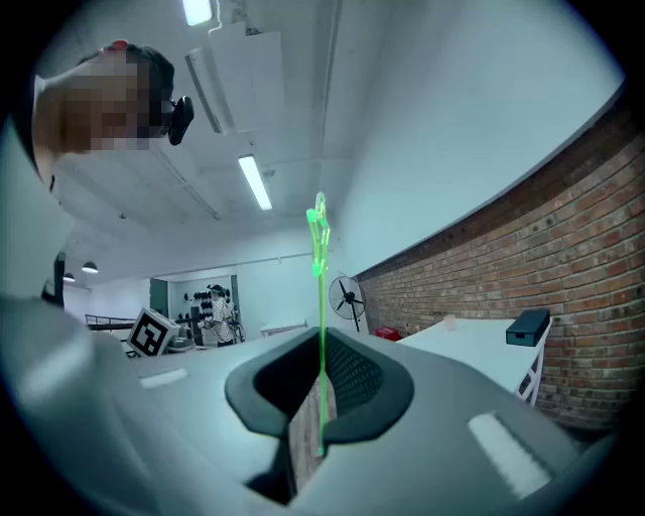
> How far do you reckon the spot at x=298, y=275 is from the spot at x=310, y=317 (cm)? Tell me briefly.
Measured point to point, the spot at x=298, y=275 and the spot at x=310, y=317 are 93.3 cm apart.
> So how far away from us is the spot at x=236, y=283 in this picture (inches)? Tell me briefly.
The spot at x=236, y=283 appears at a camera distance of 123.8 in.
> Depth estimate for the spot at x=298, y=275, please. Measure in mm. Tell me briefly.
The distance between the lens and the spot at x=298, y=275 is 3243 mm.
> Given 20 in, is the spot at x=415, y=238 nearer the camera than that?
No.
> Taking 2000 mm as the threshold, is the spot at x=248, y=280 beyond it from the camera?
Yes.
